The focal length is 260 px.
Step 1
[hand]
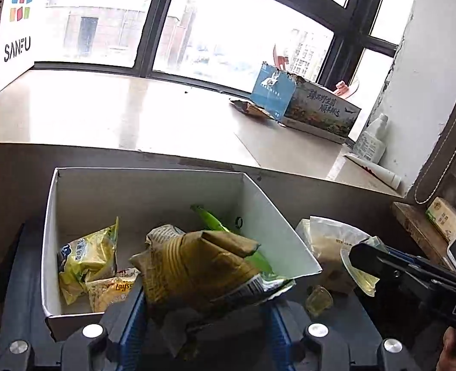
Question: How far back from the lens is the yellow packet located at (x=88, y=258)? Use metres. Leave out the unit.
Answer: 0.249

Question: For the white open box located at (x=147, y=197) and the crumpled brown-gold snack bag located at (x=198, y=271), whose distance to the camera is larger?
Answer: white open box

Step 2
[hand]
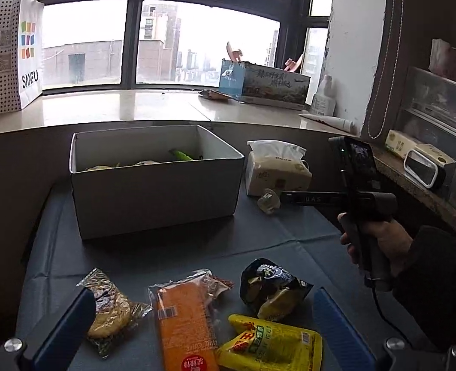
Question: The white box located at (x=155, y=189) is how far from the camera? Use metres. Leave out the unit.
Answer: 0.403

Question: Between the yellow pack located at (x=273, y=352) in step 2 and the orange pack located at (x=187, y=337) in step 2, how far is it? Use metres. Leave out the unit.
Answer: 0.097

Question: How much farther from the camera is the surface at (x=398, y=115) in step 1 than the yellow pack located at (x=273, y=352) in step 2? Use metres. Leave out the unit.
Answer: 0.476

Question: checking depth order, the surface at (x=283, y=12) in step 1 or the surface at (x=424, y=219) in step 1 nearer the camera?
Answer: surface at (x=424, y=219) in step 1

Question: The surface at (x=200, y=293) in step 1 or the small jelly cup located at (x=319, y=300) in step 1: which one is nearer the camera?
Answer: surface at (x=200, y=293) in step 1

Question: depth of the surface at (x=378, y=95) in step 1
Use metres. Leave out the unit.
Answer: 0.799

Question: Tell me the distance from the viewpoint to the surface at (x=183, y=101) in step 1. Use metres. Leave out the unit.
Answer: 0.646

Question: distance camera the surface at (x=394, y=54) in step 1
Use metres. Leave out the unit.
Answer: 0.752

